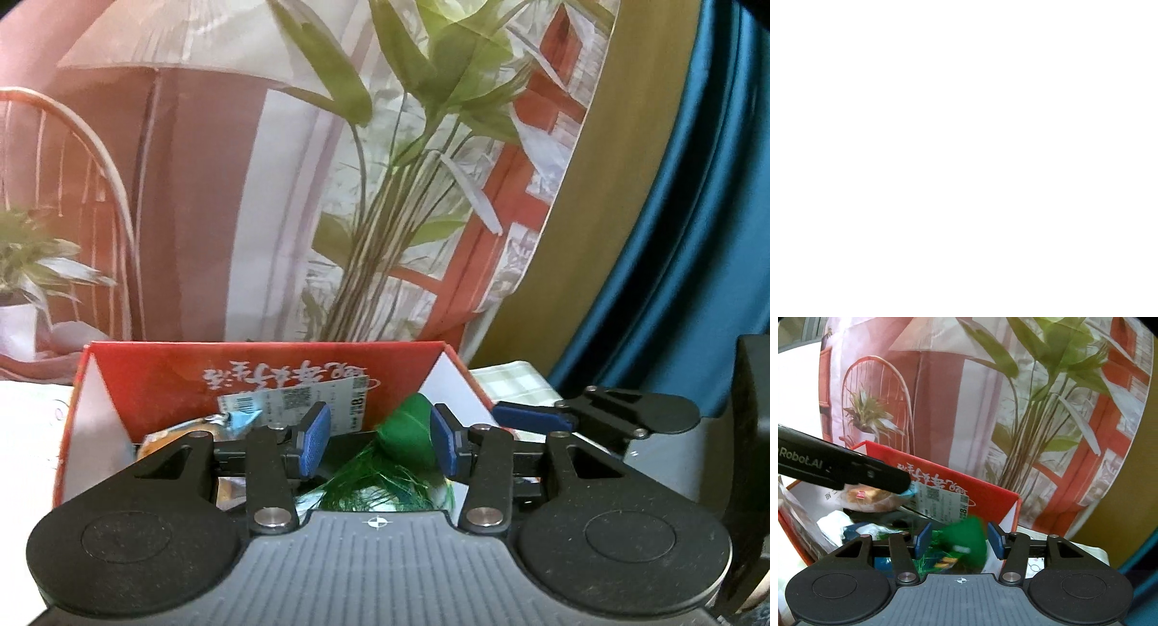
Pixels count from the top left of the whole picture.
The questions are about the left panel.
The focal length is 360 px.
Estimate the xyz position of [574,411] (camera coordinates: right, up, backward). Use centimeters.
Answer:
(12.2, -5.4, -19.3)

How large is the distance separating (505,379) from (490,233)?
0.237 metres

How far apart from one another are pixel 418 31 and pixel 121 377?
0.421 metres

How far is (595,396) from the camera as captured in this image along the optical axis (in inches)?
7.78

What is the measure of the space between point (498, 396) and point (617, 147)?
0.468m

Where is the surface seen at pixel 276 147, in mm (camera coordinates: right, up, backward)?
(-101, 176, -317)

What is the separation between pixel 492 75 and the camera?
1.067 feet

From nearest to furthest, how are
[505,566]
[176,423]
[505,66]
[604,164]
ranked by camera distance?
1. [505,566]
2. [176,423]
3. [505,66]
4. [604,164]

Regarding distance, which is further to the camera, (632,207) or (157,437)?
(632,207)

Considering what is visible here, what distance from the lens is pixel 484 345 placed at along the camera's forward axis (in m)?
0.629

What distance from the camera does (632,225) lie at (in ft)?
1.806

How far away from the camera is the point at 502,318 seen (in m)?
0.615

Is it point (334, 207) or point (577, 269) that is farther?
point (577, 269)

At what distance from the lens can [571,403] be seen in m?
0.202

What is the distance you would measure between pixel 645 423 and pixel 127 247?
466 millimetres

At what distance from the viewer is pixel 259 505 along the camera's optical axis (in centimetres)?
6.2

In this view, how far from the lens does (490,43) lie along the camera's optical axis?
0.975 feet
